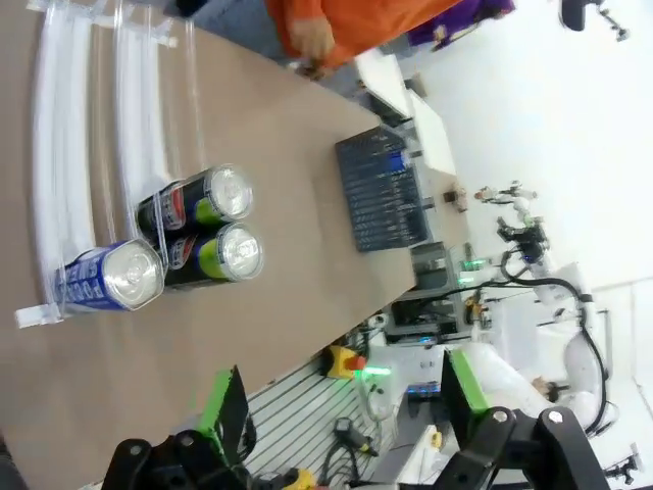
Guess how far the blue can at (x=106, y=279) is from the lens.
222 mm
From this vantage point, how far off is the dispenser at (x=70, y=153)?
315 mm
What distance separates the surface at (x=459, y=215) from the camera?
2892 mm
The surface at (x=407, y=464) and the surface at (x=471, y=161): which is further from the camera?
The surface at (x=471, y=161)
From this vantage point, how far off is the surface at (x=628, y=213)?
3074 mm
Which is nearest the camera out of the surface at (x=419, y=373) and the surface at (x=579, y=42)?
The surface at (x=419, y=373)
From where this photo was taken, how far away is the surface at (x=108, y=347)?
336 mm
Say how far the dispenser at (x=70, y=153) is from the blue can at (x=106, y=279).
203 mm
